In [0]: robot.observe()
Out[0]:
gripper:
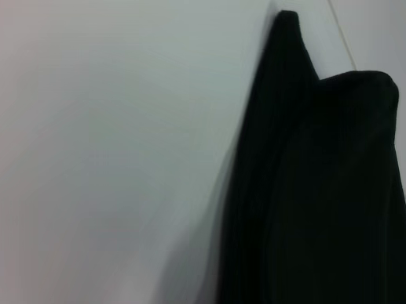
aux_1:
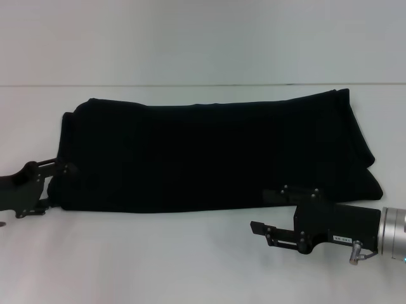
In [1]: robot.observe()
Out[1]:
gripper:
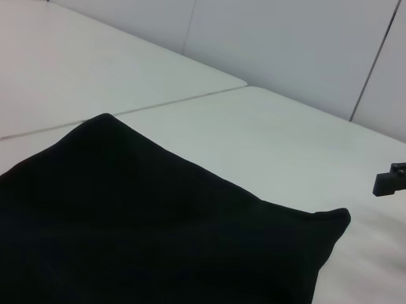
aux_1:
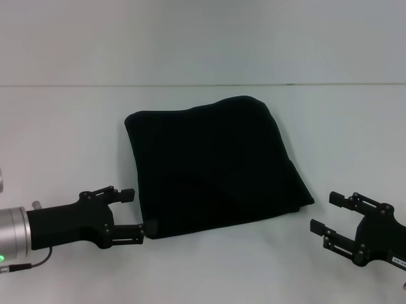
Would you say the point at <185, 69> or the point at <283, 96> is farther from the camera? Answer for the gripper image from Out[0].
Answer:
My answer is the point at <283, 96>.
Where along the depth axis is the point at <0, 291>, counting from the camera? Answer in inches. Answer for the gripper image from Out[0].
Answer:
About 4.8 in from the camera.
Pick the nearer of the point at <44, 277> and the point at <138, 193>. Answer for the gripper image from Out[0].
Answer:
It looks like the point at <44, 277> is nearer.
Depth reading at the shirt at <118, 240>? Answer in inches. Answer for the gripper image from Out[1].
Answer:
The camera is 13.0 in from the shirt at <118, 240>.
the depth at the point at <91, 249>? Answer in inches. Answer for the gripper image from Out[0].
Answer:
About 5.9 in.
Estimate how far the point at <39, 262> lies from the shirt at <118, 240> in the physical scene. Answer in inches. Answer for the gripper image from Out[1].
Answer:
~2.2 in
